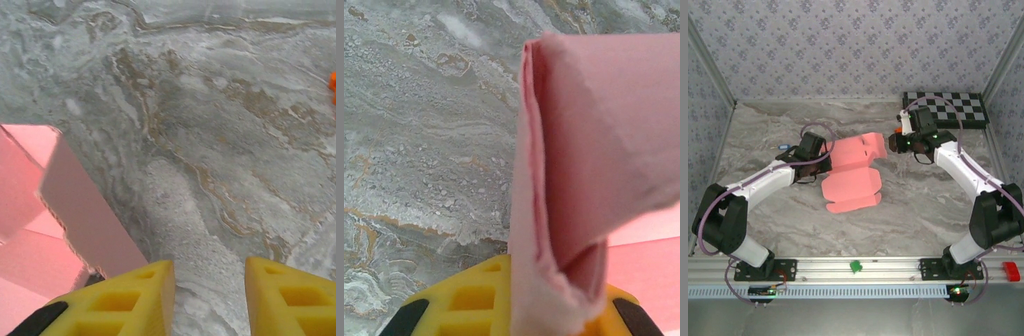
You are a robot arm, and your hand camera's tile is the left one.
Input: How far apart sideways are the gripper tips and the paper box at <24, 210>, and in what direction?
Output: Approximately 9.3 centimeters to the left.
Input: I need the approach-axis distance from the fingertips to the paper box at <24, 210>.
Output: Close to 4.6 centimeters.
